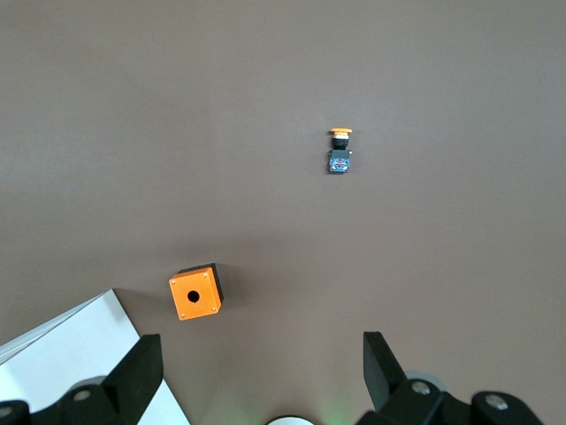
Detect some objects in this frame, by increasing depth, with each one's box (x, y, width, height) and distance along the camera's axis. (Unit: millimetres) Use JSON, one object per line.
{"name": "orange box", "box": [169, 263, 55, 58], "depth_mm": 603}
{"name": "small blue toy figure", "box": [329, 128, 23, 46], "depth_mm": 612}

